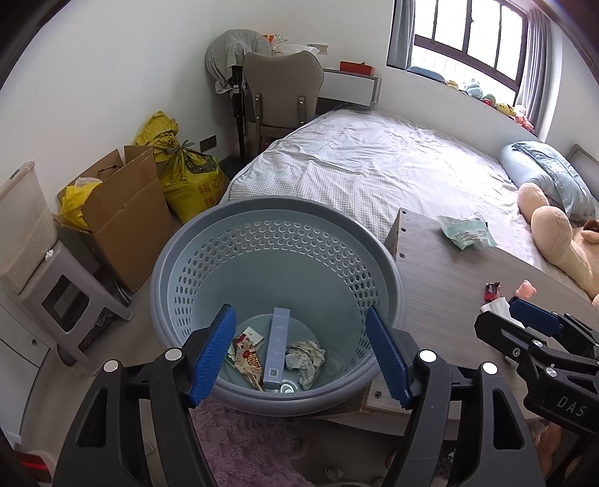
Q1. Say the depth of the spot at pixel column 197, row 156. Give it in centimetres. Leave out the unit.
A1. 109.6

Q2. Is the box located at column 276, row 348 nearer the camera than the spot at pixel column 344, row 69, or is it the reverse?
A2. box located at column 276, row 348

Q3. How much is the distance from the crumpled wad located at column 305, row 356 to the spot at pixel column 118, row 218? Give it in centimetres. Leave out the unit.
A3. 82.8

